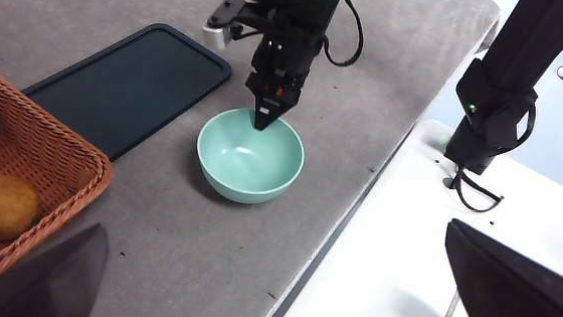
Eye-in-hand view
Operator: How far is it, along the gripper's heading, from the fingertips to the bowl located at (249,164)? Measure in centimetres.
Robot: Approx. 40.8 cm.
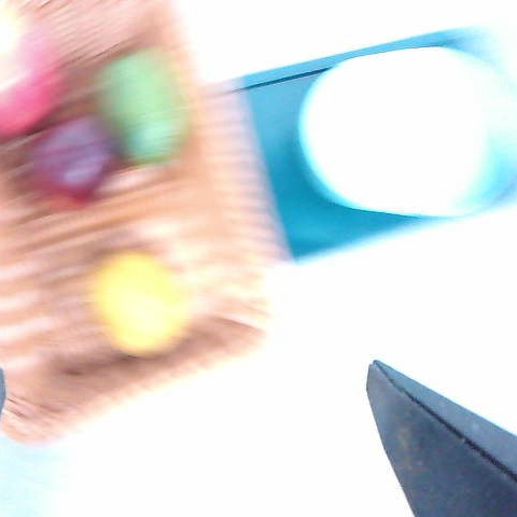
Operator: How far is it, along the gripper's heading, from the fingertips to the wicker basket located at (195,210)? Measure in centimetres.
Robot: Approx. 25.7 cm.
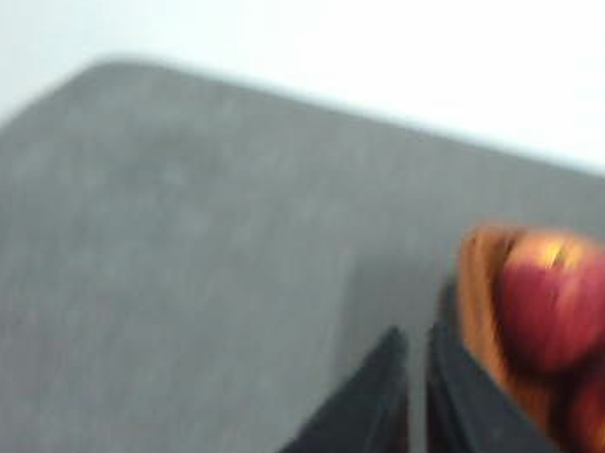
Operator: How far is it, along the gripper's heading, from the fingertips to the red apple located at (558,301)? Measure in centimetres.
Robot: Approx. 26.2 cm.
